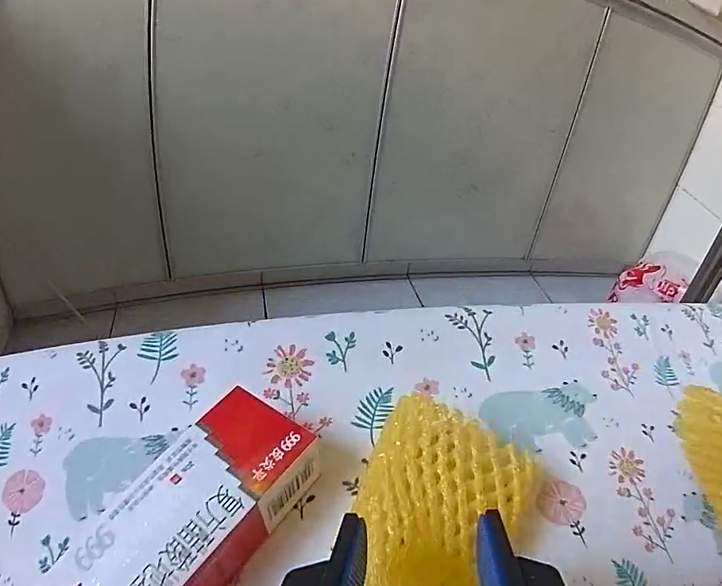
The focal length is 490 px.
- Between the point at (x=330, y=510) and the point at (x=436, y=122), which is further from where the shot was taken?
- The point at (x=436, y=122).
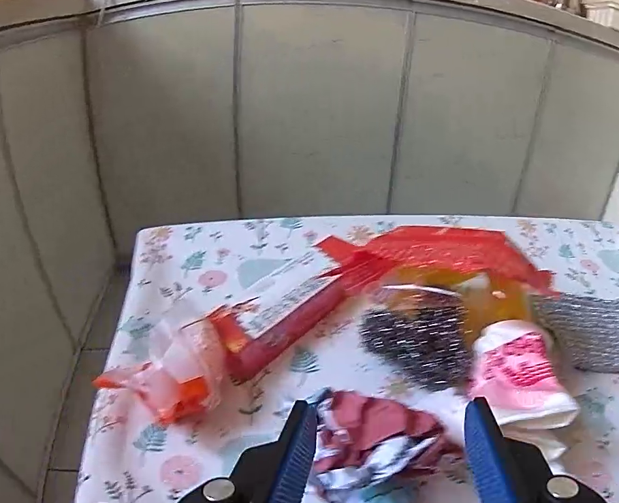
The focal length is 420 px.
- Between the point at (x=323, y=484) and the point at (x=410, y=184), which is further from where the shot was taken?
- The point at (x=410, y=184).
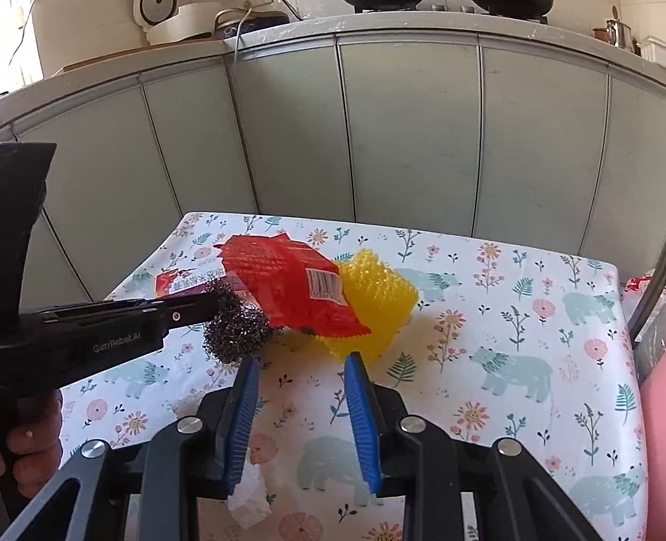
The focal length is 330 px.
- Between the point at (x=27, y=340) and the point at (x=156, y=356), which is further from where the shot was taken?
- The point at (x=156, y=356).
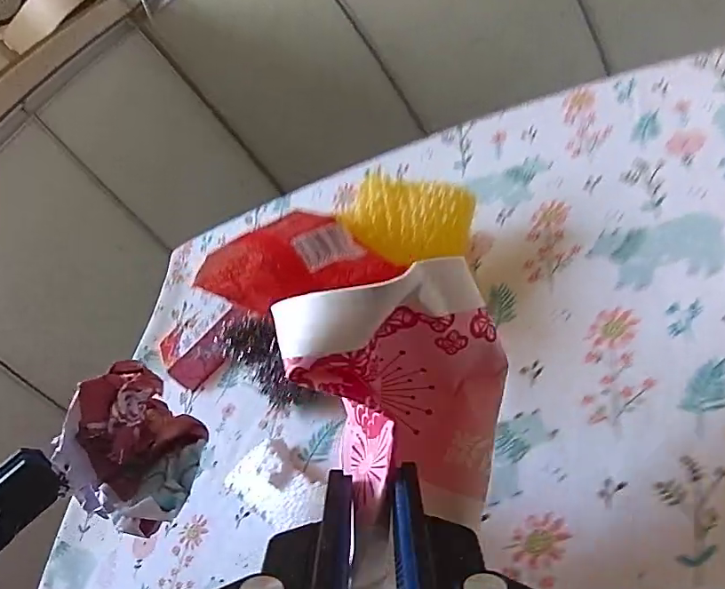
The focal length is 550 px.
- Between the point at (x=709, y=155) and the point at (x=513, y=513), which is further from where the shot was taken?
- The point at (x=709, y=155).
